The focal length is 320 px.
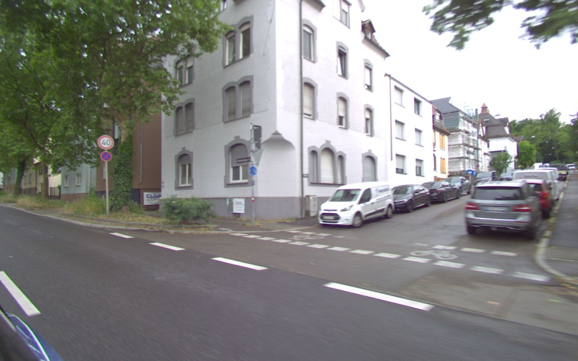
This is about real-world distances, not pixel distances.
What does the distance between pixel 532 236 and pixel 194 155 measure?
1747cm

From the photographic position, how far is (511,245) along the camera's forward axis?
30.4 feet

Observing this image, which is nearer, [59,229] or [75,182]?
[59,229]

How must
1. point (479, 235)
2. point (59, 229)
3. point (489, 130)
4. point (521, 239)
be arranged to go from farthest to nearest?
1. point (489, 130)
2. point (59, 229)
3. point (479, 235)
4. point (521, 239)

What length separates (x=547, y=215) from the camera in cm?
903

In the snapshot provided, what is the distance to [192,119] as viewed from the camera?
68.2ft

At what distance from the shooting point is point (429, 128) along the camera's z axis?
31766mm

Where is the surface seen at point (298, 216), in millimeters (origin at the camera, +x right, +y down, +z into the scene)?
(467, 1803, 16335)

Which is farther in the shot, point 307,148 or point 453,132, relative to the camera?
point 453,132

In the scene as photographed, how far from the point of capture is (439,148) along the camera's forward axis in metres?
42.2

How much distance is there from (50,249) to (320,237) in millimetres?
9400

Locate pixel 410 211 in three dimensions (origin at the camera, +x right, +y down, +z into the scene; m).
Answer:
(6.56, 1.63, 17.25)

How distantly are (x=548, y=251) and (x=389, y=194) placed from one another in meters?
7.70

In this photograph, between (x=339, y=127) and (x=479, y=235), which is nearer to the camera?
(x=479, y=235)

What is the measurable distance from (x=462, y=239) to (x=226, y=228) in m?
8.62

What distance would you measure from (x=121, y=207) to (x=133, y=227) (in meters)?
3.77

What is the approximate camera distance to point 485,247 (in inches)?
347

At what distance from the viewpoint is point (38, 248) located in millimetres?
8248

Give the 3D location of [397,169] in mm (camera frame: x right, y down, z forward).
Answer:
(8851, -894, 26232)

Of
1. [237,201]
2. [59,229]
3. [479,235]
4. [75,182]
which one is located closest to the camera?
[479,235]

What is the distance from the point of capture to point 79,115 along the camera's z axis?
1868 cm

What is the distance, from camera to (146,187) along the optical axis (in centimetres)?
2625

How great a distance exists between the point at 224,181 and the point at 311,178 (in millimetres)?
5023
